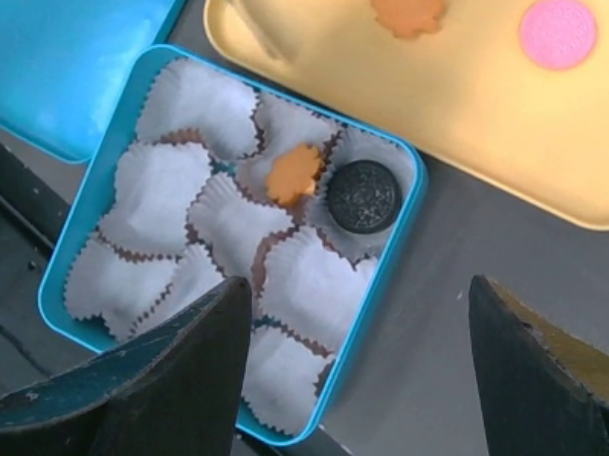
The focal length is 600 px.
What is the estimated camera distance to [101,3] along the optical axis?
42.1 cm

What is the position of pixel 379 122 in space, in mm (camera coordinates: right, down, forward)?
(47, -65, 366)

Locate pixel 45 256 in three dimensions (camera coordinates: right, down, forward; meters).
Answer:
(-0.176, 0.019, 0.431)

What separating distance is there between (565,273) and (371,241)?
116mm

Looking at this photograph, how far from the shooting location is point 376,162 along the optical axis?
1.158ft

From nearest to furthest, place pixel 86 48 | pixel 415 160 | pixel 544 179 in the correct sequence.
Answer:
pixel 415 160, pixel 544 179, pixel 86 48

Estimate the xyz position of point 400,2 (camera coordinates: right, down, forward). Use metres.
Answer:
(0.058, -0.136, 0.351)

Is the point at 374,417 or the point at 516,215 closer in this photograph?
the point at 516,215

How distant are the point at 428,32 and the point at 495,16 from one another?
4.2 cm

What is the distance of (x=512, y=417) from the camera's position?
103 millimetres

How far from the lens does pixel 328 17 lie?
37.5 centimetres

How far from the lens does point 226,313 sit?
0.125 metres

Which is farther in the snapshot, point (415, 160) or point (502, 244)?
point (502, 244)

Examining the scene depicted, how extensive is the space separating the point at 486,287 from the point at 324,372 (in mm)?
229

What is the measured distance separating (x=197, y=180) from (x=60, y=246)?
3.50 inches

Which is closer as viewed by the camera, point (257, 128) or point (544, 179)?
point (544, 179)

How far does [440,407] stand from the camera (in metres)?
0.357

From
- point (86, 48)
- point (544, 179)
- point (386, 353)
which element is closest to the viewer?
point (544, 179)

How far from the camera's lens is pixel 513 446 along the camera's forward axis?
4.02 inches

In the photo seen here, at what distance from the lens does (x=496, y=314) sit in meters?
0.115

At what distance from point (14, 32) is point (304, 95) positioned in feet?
0.720

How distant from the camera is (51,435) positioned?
0.059m

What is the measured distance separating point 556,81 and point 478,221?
0.095 metres
